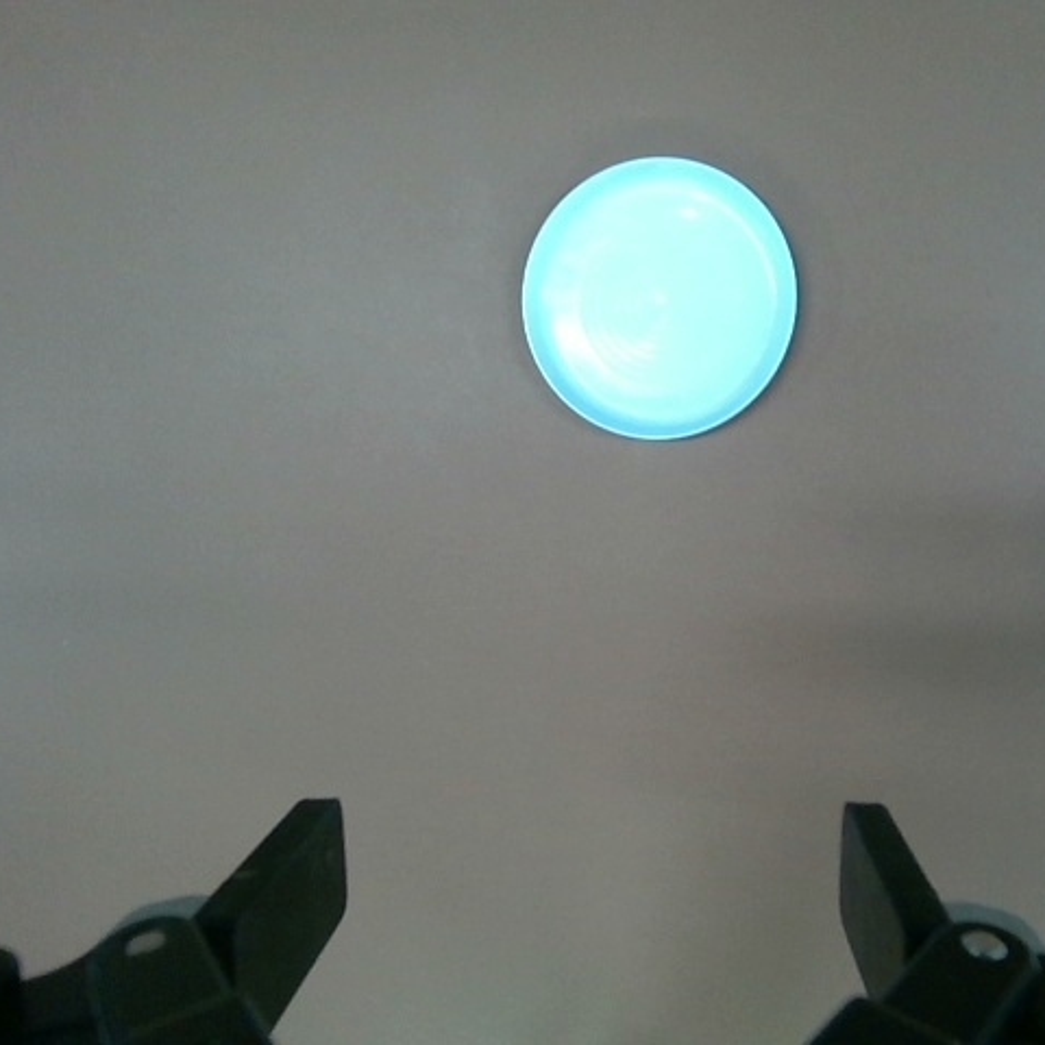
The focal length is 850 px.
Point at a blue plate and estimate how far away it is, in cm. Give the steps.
Location: (658, 294)
Endpoints: (659, 157), (659, 440)
Span in pixels = 440 - 157 = 283 px
Physical span ≈ 18.8 cm
Distance from the camera = focal length * physical span / span in pixels = 850 * 18.8 / 283 = 56.5 cm
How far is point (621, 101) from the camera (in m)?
0.57
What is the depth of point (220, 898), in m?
0.12
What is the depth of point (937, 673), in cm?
60.2
